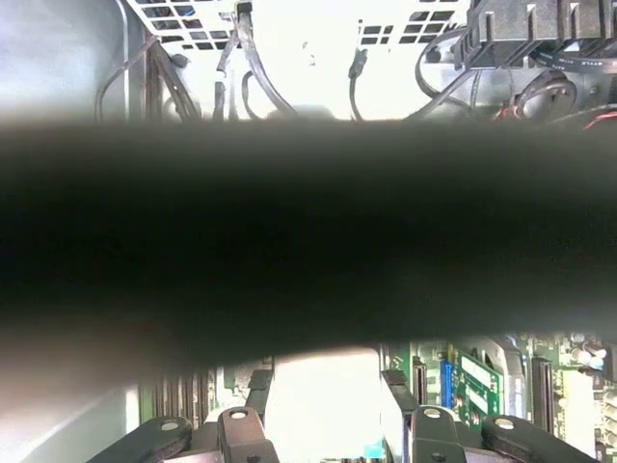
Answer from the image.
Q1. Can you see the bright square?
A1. yes

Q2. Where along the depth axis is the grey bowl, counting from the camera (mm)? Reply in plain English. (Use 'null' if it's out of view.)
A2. null

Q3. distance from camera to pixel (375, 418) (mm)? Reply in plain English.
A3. 183 mm from the camera.

